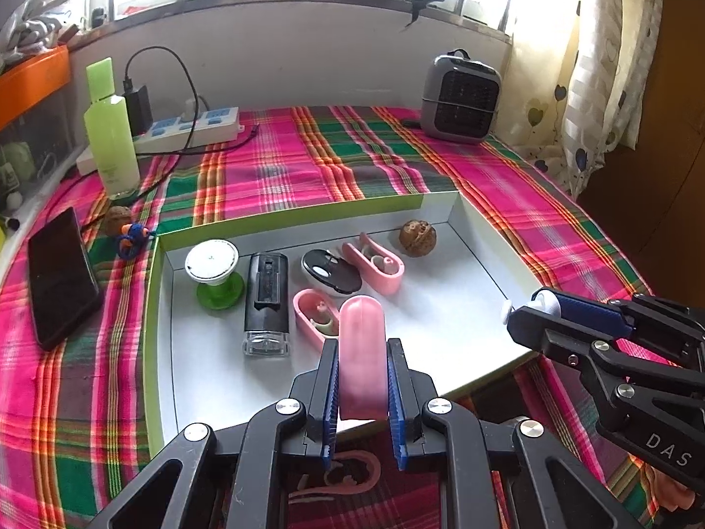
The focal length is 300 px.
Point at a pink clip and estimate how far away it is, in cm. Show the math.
Pixel: (381, 268)
Edges: (362, 276), (386, 249)
Apparent span = √((386 - 362)² + (276 - 249)²) = 36 px
Physical span ≈ 2.5 cm
Depth = focal length × physical span / apparent span = 300 × 2.5 / 36 = 20.8 cm
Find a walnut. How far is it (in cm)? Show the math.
Pixel: (416, 235)
Edges: (399, 238), (436, 238)
Apparent span = 436 - 399 = 37 px
Physical span ≈ 2.8 cm
Depth = focal length × physical span / apparent span = 300 × 2.8 / 37 = 22.7 cm
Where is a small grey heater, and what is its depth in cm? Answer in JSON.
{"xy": [460, 89], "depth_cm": 35.4}
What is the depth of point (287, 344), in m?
0.159
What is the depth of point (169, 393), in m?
0.129
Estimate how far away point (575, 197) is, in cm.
52.0
